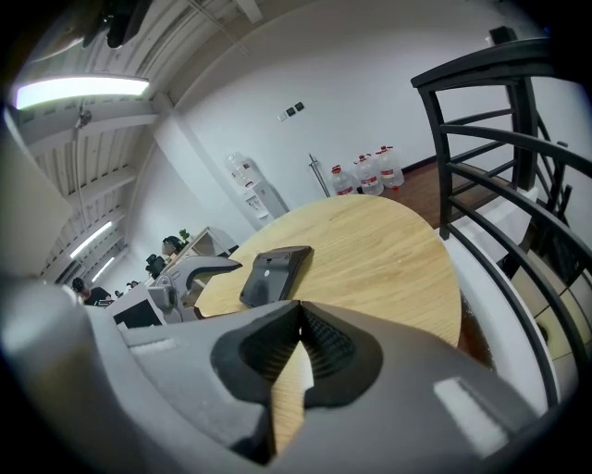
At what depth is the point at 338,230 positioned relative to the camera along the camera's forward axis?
0.271 m

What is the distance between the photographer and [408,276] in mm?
132

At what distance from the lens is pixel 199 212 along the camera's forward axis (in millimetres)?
2144

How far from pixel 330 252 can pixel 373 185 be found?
5.134 feet

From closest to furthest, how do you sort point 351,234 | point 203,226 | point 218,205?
point 351,234
point 218,205
point 203,226

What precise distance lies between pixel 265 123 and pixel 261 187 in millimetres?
760

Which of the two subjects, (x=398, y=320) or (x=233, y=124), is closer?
(x=398, y=320)

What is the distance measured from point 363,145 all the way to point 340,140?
28.0 cm

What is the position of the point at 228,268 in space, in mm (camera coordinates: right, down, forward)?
(-112, 50, 197)

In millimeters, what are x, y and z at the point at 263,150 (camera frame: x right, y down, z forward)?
(-470, -1040, 1521)

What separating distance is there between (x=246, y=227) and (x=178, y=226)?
1751mm

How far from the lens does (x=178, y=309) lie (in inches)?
5.30

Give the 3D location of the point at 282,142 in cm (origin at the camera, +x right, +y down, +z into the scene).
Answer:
(-22.6, -109.8, 145.7)

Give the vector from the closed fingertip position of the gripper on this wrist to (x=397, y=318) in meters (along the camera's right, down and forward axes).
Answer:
(0.098, 0.025, 0.002)

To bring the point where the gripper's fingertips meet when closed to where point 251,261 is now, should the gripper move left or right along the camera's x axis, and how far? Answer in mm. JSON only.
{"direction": "left", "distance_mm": 130}

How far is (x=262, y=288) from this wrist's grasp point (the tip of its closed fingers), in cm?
12.6

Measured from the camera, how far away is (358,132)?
4.317 ft

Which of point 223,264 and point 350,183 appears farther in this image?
point 350,183

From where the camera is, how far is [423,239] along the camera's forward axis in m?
0.151

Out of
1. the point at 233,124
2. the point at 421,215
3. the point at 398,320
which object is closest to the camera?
the point at 398,320

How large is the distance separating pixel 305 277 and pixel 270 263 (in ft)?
0.210

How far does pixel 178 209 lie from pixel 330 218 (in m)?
2.996

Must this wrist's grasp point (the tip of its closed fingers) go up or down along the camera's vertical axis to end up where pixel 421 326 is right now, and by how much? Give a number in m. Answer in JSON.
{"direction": "down", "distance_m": 0.027}

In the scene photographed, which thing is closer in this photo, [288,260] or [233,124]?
[288,260]

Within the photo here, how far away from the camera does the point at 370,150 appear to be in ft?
4.626

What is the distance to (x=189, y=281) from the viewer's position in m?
0.159

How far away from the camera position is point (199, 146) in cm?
141.3
